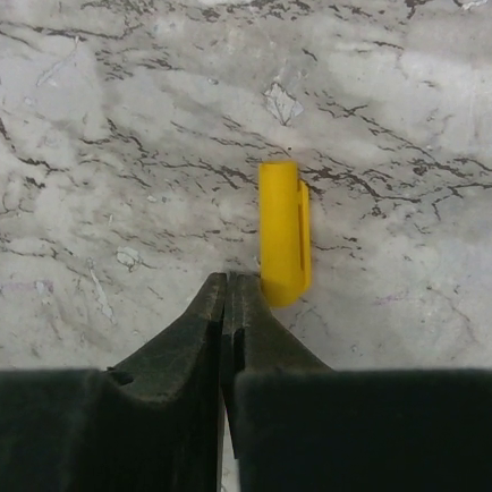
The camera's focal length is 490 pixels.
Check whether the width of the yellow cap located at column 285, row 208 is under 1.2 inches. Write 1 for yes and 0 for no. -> 1
